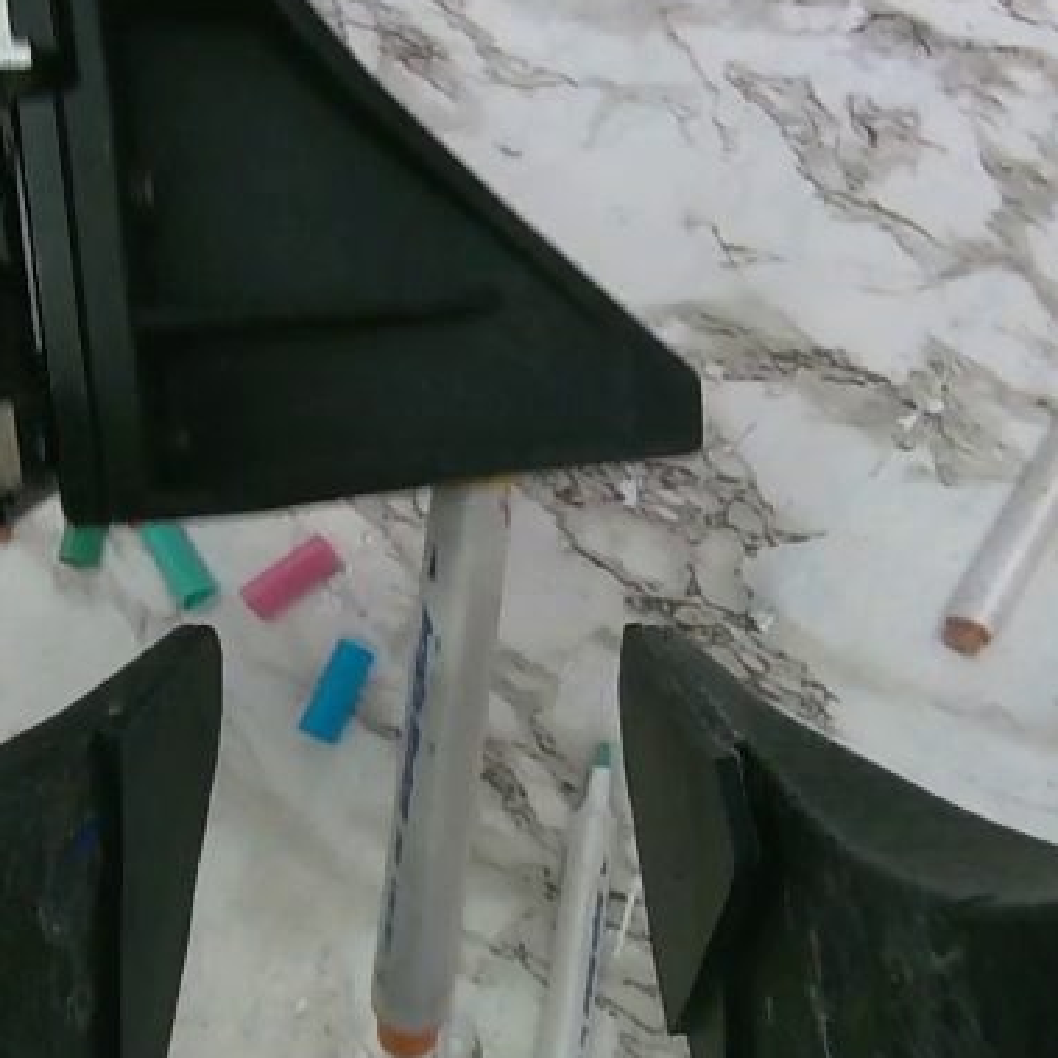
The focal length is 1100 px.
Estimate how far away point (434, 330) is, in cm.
14.3
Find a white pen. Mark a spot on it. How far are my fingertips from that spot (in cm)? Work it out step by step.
Where the fingertips would meet: at (421, 645), depth: about 14.9 cm
White pen: at (442, 788), depth: about 16.5 cm
Forward = object depth - fingertip depth = 16.5 - 14.9 = 1.6 cm
Right of the fingertips: about 0.2 cm
Down from the fingertips: about 2.3 cm
Distance = sqrt(forward^2 + right^2 + down^2) = sqrt(1.6^2 + 0.2^2 + 2.3^2) = 2.8 cm
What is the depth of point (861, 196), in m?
0.351
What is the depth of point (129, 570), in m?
0.358
